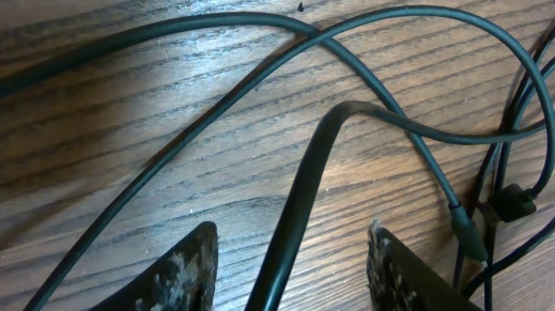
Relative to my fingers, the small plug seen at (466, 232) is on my right.
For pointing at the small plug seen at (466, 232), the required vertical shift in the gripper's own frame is down.
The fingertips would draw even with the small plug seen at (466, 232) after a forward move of 2.4 in.
